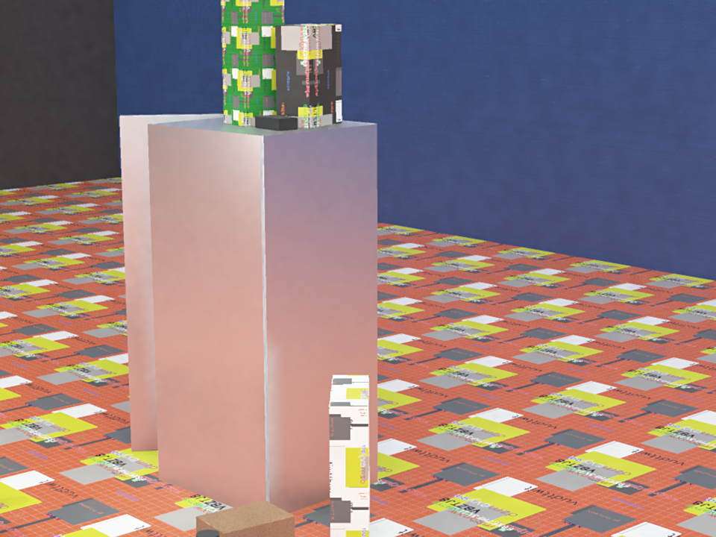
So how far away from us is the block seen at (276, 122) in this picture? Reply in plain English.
2.22 meters, roughly.
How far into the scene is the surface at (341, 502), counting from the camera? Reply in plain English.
That's 2.08 meters.
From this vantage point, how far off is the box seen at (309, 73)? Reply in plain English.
Close to 2.23 meters.
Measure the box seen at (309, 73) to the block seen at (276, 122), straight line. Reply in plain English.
approx 0.09 meters
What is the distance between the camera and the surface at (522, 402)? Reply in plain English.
Roughly 2.88 meters from the viewpoint.
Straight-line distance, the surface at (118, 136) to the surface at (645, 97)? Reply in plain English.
Best guess: 2.70 meters.
